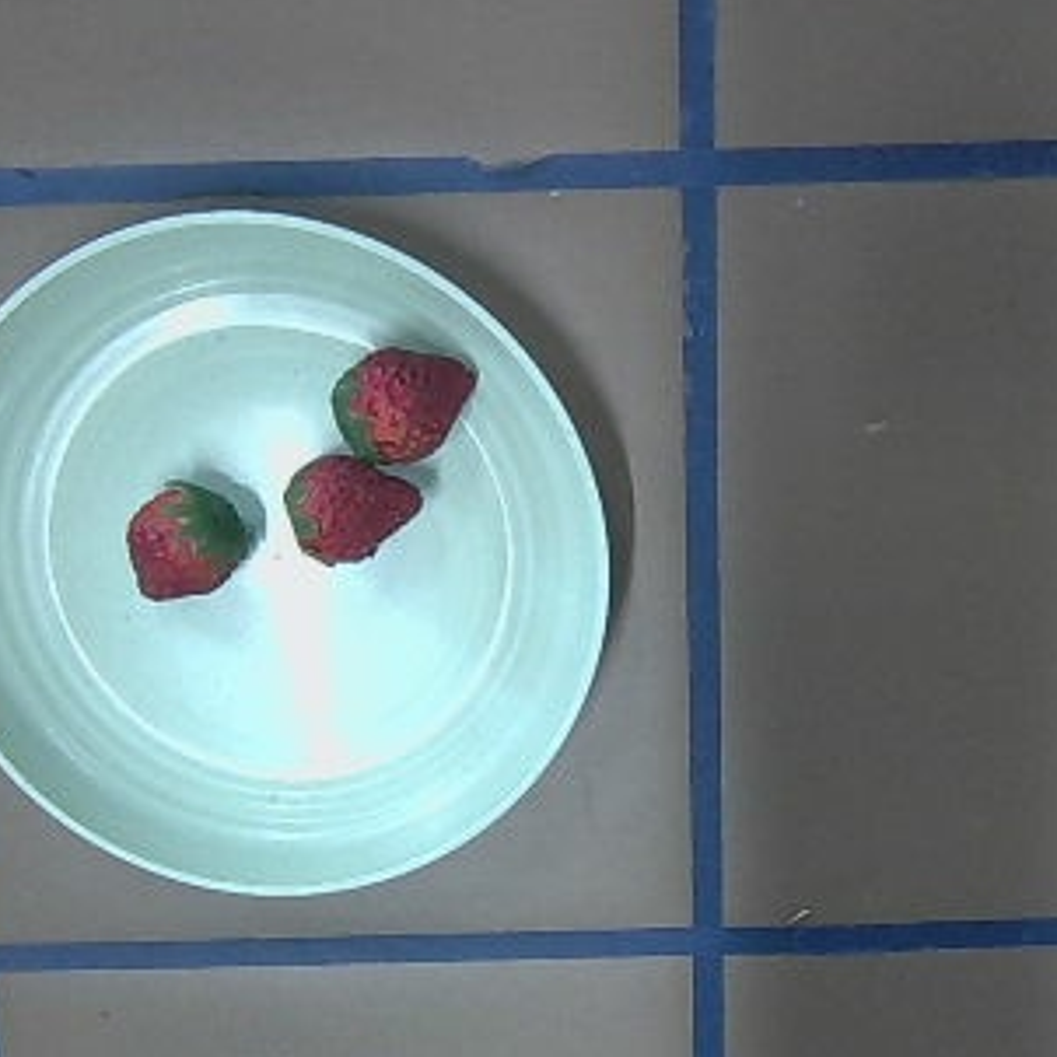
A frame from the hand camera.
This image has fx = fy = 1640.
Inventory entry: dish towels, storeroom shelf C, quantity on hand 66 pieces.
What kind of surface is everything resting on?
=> It's a flat grey surface divided into sections by blue lines that look like tape.
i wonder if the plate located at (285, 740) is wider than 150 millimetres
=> yes
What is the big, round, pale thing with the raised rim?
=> A plate
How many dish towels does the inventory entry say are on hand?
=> The entry lists 66 pieces on hand.
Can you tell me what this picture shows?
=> Three strawberries sit on a pale round plate, on a grey surface marked with blue lines.
